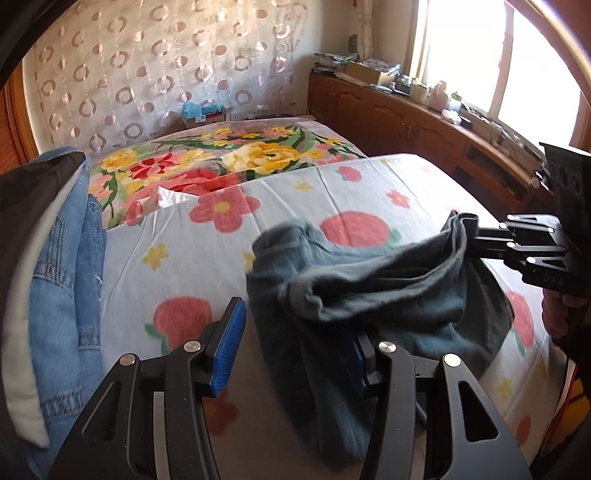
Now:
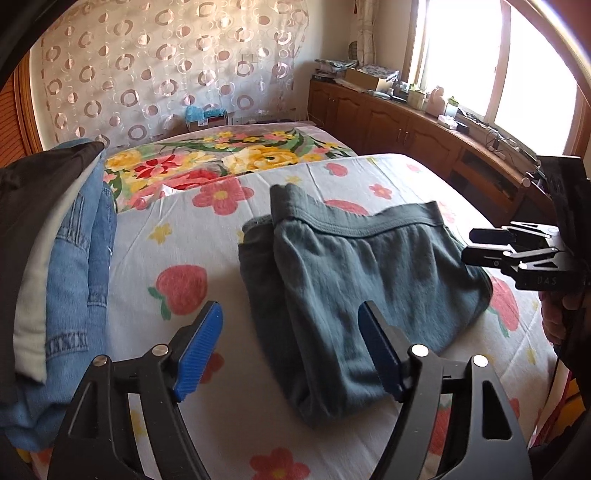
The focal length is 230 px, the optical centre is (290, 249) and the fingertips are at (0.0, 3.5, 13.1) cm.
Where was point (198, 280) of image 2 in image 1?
[202, 317]
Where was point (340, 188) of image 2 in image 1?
[355, 196]
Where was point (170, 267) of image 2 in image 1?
[168, 299]
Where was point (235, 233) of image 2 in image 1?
[241, 256]
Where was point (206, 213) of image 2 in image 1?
[206, 230]
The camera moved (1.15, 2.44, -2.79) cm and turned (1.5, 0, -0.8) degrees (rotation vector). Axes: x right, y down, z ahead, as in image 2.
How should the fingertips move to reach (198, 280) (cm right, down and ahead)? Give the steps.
Same point in image 1: (202, 317)
Lens distortion: too large to triangulate
Depth: about 17.2 cm
Right of the camera: about -7.3 cm
Down from the camera: about 2.5 cm
From the fingertips = (right, down, depth) - fingertips = (-7.3, 2.5, 17.2) - (0.0, 3.5, 13.1) = (-7.3, -1.0, 4.1) cm
Would the fingertips close on that exact spot? no
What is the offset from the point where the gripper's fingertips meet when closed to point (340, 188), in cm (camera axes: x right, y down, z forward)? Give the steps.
Same point in image 1: (355, 196)
Lens distortion: too large to triangulate
Depth: about 27.4 cm
Right of the camera: about 6.3 cm
Down from the camera: about -7.7 cm
From the fingertips = (right, down, depth) - fingertips = (6.3, -7.7, 27.4) - (0.0, 3.5, 13.1) = (6.3, -11.2, 14.3) cm
Would the fingertips close on that exact spot? no
